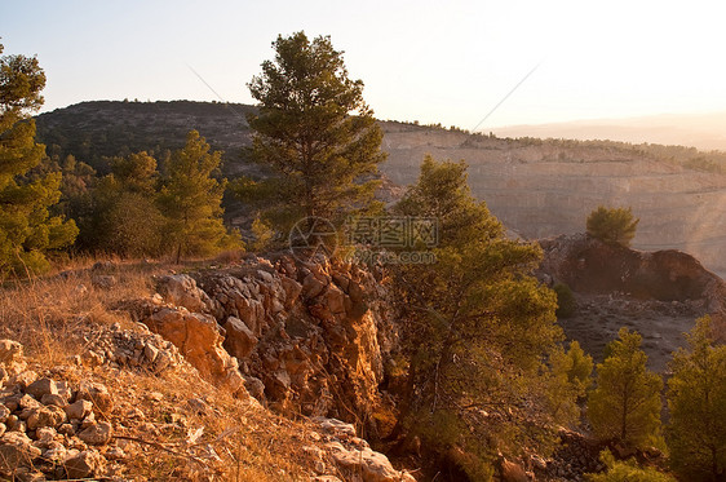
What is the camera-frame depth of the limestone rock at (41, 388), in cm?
404.3
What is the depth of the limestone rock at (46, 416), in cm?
369.5
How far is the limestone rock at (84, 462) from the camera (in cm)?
336.3
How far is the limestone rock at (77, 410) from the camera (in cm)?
394.9
